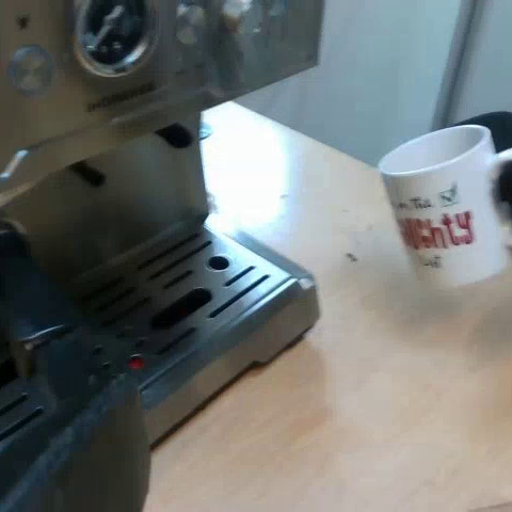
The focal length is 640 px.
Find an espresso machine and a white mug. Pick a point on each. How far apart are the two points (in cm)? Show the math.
Espresso machine: at (118, 309), depth: about 46.0 cm
White mug: at (460, 234), depth: about 44.8 cm
Gap in the image plane: about 24.5 cm
Depth gap = 46.0 - 44.8 = 1.2 cm
Total distance = sqrt(gap in the image plane^2 + depth gap^2) = sqrt(24.5^2 + 1.2^2) = 24.5 cm
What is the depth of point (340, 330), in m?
0.548
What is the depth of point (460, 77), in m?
1.405
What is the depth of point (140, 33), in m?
0.286
